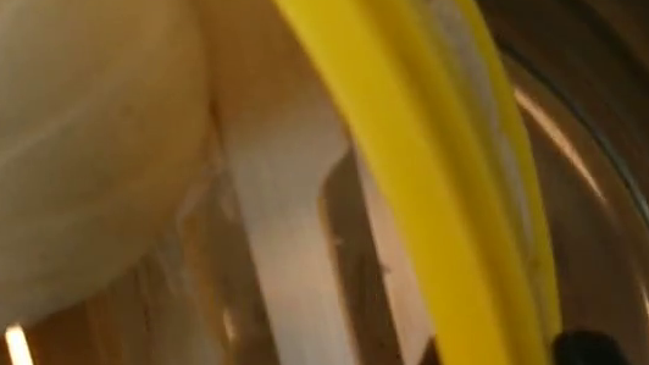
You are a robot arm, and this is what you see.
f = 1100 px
Which of these two is further from the camera: the spot at (516, 276), the spot at (648, 73)? The spot at (648, 73).
Which of these two is further from the camera: the spot at (482, 200), the spot at (606, 36)? The spot at (606, 36).
Which of these two is further from the camera: the spot at (552, 78), the spot at (506, 321)? The spot at (552, 78).
How far is the spot at (648, 73) away from the spot at (506, 321)? 118 mm.
depth from camera for the spot at (421, 158) 81 mm.
